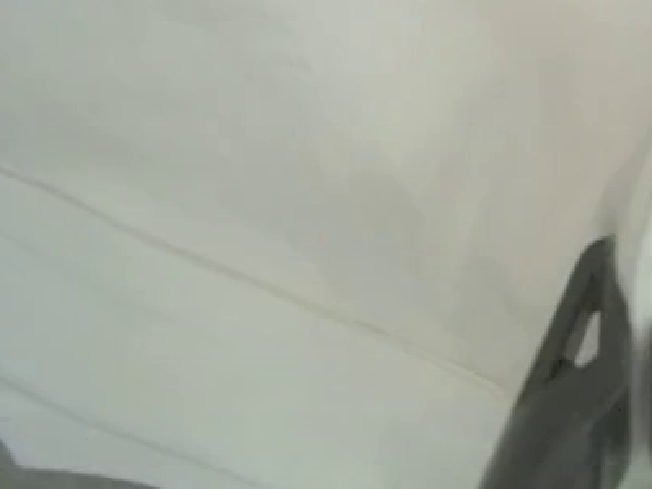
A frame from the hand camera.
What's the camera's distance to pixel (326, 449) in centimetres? 20.9 centimetres
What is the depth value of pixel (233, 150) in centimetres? 21.6 centimetres
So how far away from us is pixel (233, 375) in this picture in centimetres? 21.5 centimetres
